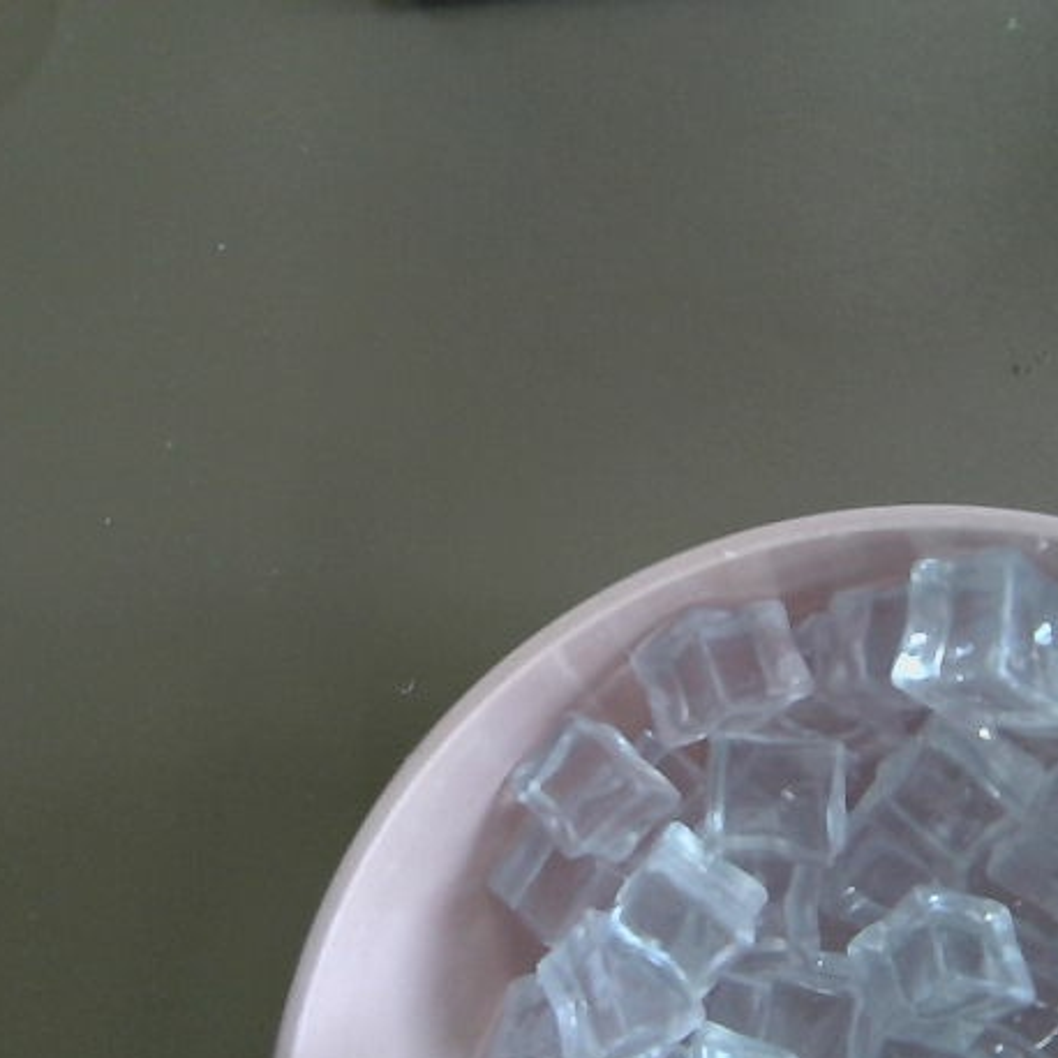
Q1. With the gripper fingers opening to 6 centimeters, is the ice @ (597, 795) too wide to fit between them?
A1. no

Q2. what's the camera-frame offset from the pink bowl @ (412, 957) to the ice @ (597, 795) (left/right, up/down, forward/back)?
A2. right: 3.5 centimeters, up: 2.9 centimeters, forward: 0.6 centimeters

